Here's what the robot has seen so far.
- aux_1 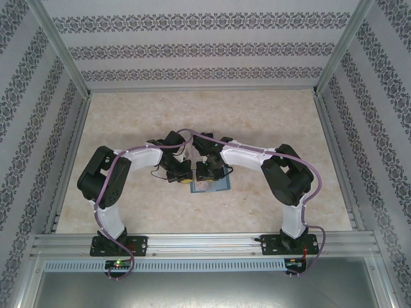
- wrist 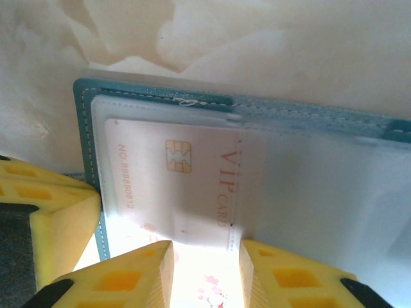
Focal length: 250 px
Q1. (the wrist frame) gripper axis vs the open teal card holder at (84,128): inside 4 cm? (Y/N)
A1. N.

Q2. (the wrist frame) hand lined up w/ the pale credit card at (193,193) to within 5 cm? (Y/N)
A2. Y.

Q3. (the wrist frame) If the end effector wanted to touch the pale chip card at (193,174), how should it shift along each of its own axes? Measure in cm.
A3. To get to the pale chip card at (193,174): 0.5 cm left, 3.0 cm up and 0.6 cm forward.

